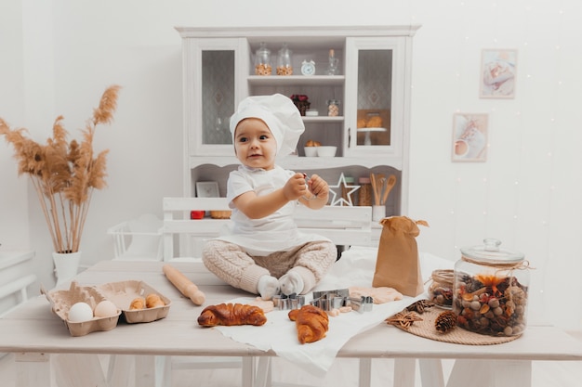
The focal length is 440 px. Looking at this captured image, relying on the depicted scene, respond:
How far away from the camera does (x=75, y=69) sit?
289 centimetres

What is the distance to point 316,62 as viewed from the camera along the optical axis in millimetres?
2795

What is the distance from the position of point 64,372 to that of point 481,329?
840 millimetres

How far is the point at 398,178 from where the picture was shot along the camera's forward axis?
9.06 ft

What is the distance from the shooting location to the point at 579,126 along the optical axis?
111 inches

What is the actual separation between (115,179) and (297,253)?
7.18ft

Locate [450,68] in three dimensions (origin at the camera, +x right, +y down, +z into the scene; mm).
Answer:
(1034, -814, 2820)

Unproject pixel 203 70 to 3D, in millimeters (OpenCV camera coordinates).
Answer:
(-512, -721, 2535)

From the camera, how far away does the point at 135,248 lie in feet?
9.10

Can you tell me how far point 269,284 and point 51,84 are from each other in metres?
2.61

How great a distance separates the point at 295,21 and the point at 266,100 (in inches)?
70.8

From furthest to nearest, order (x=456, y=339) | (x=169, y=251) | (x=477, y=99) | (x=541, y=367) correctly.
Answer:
(x=477, y=99), (x=541, y=367), (x=169, y=251), (x=456, y=339)

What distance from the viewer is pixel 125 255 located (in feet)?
8.62

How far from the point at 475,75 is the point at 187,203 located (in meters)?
2.08

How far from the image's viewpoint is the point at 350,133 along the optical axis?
8.34 feet

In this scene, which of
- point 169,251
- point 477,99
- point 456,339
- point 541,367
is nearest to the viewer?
point 456,339

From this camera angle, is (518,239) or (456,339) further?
(518,239)

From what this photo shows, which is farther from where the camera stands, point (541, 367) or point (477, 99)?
point (477, 99)

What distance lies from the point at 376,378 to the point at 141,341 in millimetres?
1634

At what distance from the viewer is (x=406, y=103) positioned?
8.12 feet

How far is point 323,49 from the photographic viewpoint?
2756 mm

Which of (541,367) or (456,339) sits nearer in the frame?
(456,339)

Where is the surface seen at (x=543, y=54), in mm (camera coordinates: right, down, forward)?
(1622, -896, 2795)
